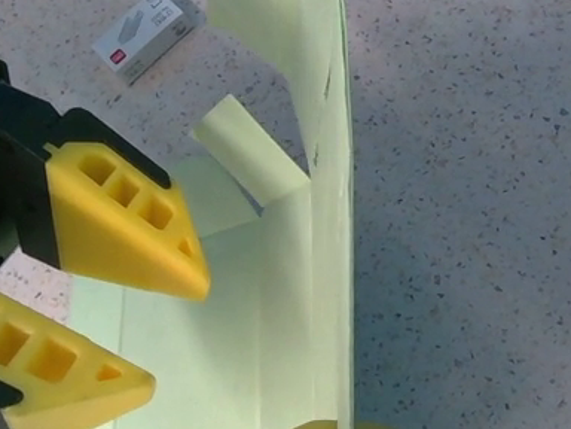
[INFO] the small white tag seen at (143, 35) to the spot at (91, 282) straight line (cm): 15
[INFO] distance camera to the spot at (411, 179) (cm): 29
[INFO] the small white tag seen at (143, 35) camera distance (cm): 36
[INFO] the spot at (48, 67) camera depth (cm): 39
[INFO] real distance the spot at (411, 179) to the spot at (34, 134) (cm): 18
